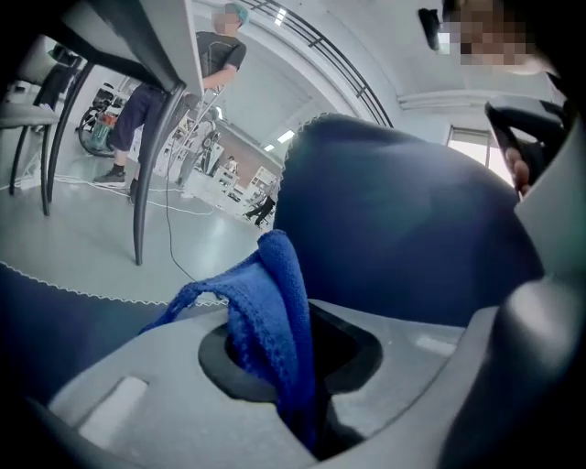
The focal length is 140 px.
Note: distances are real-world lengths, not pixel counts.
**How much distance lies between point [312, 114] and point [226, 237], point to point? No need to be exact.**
10 ft

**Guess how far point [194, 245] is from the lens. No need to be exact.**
3 ft

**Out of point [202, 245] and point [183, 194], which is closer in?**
point [202, 245]

